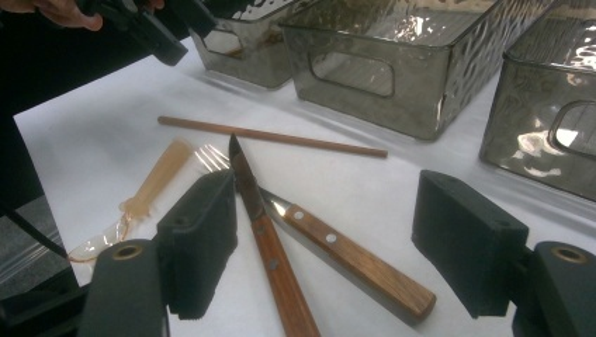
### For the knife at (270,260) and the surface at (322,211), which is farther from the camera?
surface at (322,211)

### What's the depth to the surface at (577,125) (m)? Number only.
0.166

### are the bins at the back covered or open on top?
They're open on top.

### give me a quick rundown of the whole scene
A white work surface holds a knife lying across a fork, both with wooden handles, plus a thin brown stick and a spoon-like item with a light tan handle and a clear end. Smoky see-through bins are lined up along the back. Dark gripper fingers show in the foreground, and a hand and another dark device are at the top left.

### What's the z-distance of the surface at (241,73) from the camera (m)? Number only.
0.363

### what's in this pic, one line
A gripper's view of some cutlery and a thin stick on a white surface, with tinted transparent bins behind them.

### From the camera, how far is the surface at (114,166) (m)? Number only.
0.294

